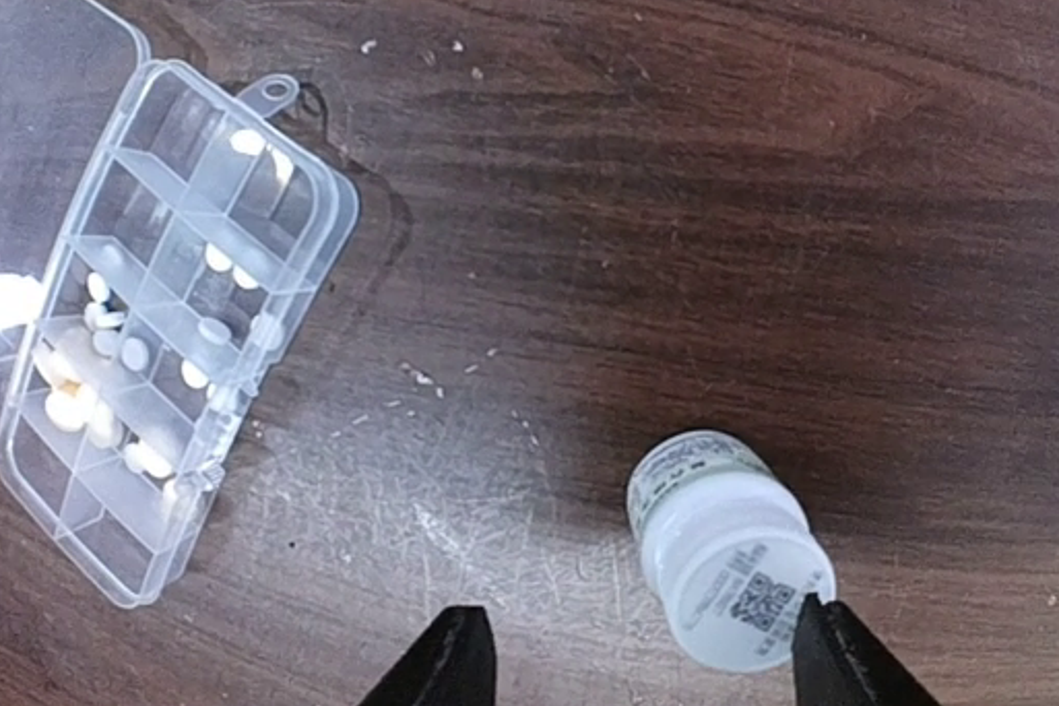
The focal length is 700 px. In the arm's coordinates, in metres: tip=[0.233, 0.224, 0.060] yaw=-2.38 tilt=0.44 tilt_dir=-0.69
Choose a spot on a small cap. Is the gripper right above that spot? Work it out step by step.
Small cap: pixel (733, 601)
Where the gripper would land: (652, 553)
Offset right in the picture ≈ 0.014 m
Offset up in the picture ≈ 0.006 m (measured parallel to the ground, though from here the point appears below the landing spot)
Picture right, in the arm's axes = (cos(yaw), sin(yaw)) = (cos(-2.38), sin(-2.38)) = (-0.724, -0.690)
Picture up, in the arm's axes = (-sin(yaw), cos(yaw)) = (0.690, -0.724)
Move = offset right * picture right + offset up * picture up = 0.014 * (-0.724, -0.690) + 0.006 * (0.690, -0.724) = (-0.006, -0.014) m
New position = tip + move = (0.233, 0.224) + (-0.006, -0.014) = (0.227, 0.210) m
Distance to move = sqrt((-0.006)^2 + (-0.014)^2) = 0.015 m
Lined up (within 0.02 m)? 0.015 < 0.02, so yes
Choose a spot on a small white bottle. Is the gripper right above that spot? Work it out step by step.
Small white bottle: pixel (733, 560)
Where the gripper would land: (652, 553)
Offset right in the picture ≈ 0.013 m
Offset up in the picture ≈ 0.012 m
Picture right, in the arm's axes = (cos(yaw), sin(yaw)) = (cos(-2.38), sin(-2.38)) = (-0.724, -0.690)
Picture up, in the arm's axes = (-sin(yaw), cos(yaw)) = (0.690, -0.724)
Move = offset right * picture right + offset up * picture up = 0.013 * (-0.724, -0.690) + 0.012 * (0.690, -0.724) = (-0.001, -0.018) m
New position = tip + move = (0.233, 0.224) + (-0.001, -0.018) = (0.232, 0.206) m
Distance to move = sqrt((-0.001)^2 + (-0.018)^2) = 0.018 m
Lined up (within 0.02 m)? 0.018 < 0.02, so yes
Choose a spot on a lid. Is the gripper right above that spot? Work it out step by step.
Lid: pixel (50, 58)
Where the gripper would land: (652, 553)
Offset right in the picture ≈ -0.173 m
Offset up in the picture ≈ 0.120 m
Picture right, in the arm's axes = (cos(yaw), sin(yaw)) = (cos(-2.38), sin(-2.38)) = (-0.724, -0.690)
Picture up, in the arm's axes = (-sin(yaw), cos(yaw)) = (0.690, -0.724)
Move = offset right * picture right + offset up * picture up = -0.173 * (-0.724, -0.690) + 0.120 * (0.690, -0.724) = (0.208, 0.032) m
New position = tip + move = (0.233, 0.224) + (0.208, 0.032) = (0.441, 0.256) m
Distance to move = sqrt(0.208^2 + 0.032^2) = 0.210 m
Lined up (within 0.02 m)? 0.210 >= 0.02, so no
